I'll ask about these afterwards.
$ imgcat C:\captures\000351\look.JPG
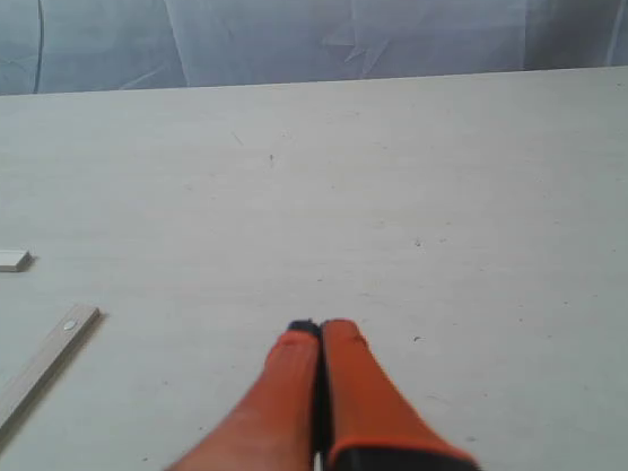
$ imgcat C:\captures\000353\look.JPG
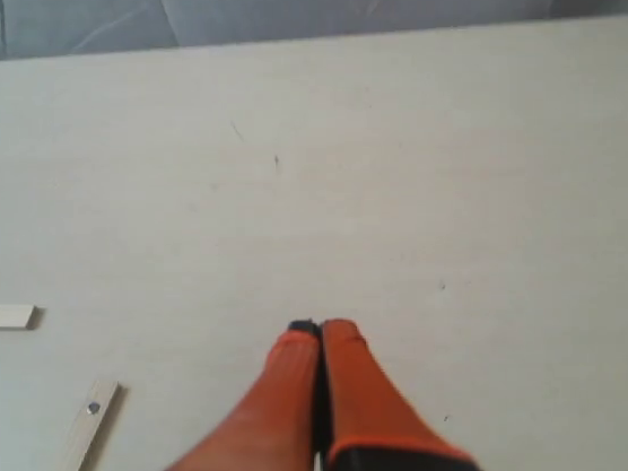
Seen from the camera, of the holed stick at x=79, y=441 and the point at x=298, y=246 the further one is the point at x=298, y=246.
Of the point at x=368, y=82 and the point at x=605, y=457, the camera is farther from the point at x=368, y=82.
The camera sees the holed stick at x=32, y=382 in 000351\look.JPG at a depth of 337 mm.
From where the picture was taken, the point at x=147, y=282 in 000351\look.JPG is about 401 mm away.
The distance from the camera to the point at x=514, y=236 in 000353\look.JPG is 410 mm.
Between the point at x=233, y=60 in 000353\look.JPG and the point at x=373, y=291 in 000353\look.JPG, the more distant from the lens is the point at x=233, y=60 in 000353\look.JPG.
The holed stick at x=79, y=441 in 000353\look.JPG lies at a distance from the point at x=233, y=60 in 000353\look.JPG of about 384 mm.
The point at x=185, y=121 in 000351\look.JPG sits 603 mm from the camera.
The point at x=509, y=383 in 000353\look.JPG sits 348 mm from the camera.
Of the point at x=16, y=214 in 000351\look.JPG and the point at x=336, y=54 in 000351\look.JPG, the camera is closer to the point at x=16, y=214 in 000351\look.JPG.
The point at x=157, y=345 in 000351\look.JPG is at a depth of 354 mm.
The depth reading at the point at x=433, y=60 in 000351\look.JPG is 745 mm.
